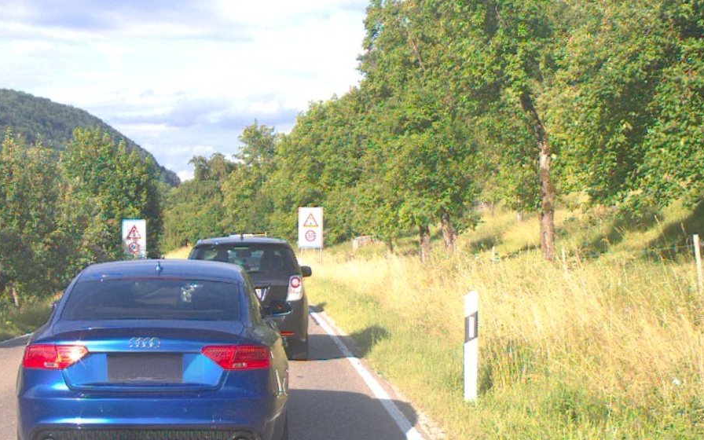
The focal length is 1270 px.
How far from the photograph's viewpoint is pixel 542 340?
13.6 m

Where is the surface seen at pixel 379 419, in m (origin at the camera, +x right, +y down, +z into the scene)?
(0.24, 1.68, 11.19)

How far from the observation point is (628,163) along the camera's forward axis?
2214 cm

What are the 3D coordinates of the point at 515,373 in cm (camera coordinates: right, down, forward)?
(164, 148, 1283)

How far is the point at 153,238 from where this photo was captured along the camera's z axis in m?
73.1

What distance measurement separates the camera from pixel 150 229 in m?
73.6

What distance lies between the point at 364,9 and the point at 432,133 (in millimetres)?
6615

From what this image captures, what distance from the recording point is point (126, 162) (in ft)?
245

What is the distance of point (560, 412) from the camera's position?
1038cm

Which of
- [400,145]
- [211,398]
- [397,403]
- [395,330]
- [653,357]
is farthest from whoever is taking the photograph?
[400,145]

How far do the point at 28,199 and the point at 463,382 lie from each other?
32685 mm

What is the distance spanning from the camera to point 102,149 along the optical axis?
74.0 meters

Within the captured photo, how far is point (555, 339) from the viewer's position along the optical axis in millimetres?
13440

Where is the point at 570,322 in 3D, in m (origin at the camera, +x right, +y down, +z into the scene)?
(2.34, 1.05, 13.73)

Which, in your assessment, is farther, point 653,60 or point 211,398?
point 653,60

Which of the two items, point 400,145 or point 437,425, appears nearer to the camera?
point 437,425

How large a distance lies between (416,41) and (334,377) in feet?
86.0

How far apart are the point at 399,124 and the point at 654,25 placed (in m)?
18.3

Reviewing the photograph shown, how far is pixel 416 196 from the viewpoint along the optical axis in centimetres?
3950

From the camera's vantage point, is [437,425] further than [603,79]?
No

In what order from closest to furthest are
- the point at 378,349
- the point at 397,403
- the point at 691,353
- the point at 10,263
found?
1. the point at 691,353
2. the point at 397,403
3. the point at 378,349
4. the point at 10,263

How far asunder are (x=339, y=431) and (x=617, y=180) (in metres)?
12.7

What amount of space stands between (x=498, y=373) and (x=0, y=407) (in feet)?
16.2
